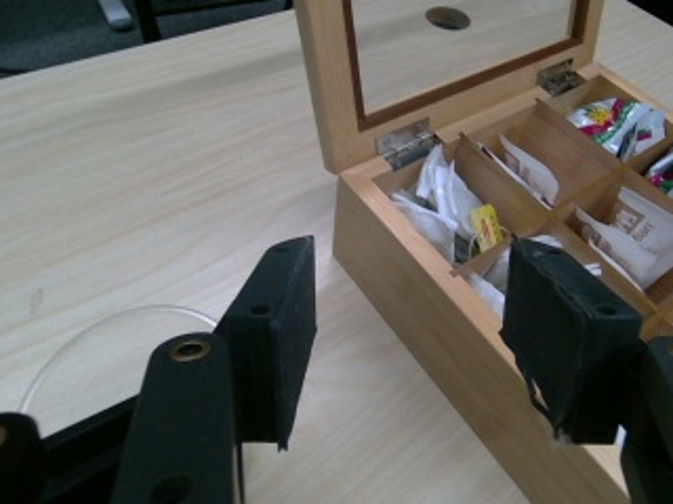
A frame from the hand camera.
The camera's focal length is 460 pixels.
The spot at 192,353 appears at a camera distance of seven centimetres.
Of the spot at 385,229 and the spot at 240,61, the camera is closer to the spot at 385,229.
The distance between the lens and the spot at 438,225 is twenty-two centimetres.
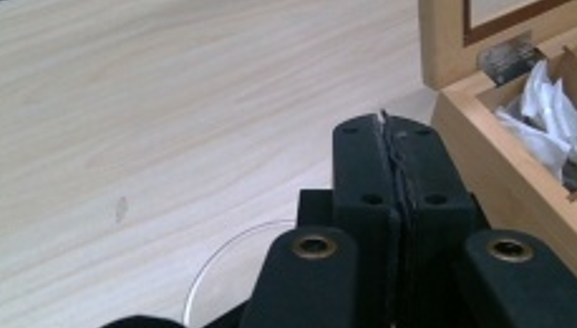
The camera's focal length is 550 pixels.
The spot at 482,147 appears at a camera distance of twenty-six centimetres.
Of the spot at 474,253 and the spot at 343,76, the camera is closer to the spot at 474,253.
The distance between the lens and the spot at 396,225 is eight centimetres.
